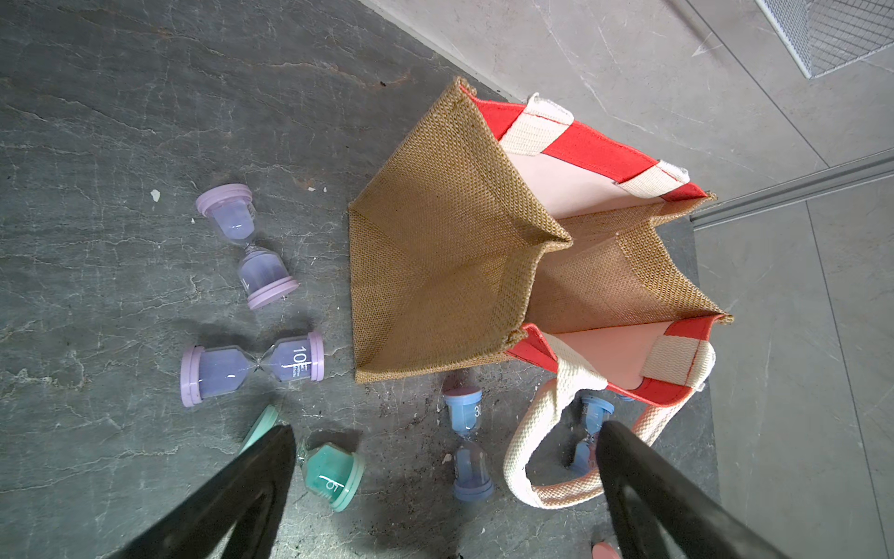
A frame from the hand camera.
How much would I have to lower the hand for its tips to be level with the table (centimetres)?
25.6cm
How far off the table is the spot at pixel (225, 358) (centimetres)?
2.7cm
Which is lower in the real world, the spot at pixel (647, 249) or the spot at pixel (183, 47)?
The spot at pixel (183, 47)
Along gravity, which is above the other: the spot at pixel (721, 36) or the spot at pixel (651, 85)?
The spot at pixel (721, 36)
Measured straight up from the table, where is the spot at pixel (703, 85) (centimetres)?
17.4cm
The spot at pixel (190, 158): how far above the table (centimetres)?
0.0cm
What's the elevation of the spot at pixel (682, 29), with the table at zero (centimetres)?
19.8cm
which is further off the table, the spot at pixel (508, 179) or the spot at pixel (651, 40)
The spot at pixel (508, 179)
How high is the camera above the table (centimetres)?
34.8cm
